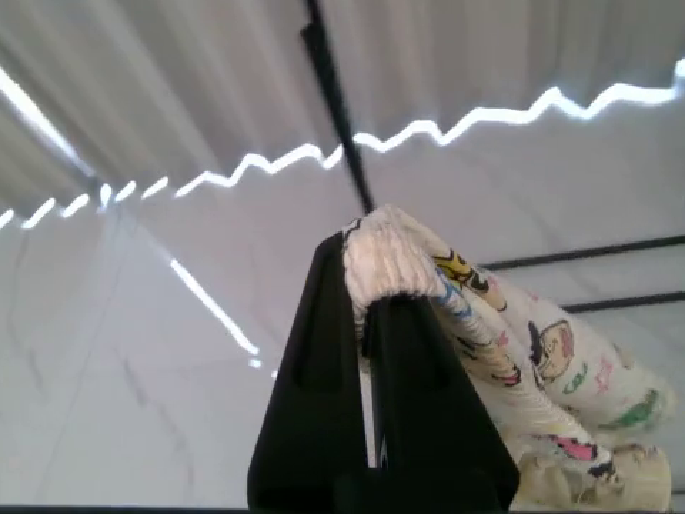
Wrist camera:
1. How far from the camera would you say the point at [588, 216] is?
120.7 cm.
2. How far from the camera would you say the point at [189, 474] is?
105.2 cm.
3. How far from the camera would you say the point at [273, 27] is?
115.3 cm.
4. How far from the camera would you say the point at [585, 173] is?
127.9 cm.
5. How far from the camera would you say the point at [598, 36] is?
123.8 cm.
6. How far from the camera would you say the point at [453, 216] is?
131.1 cm.
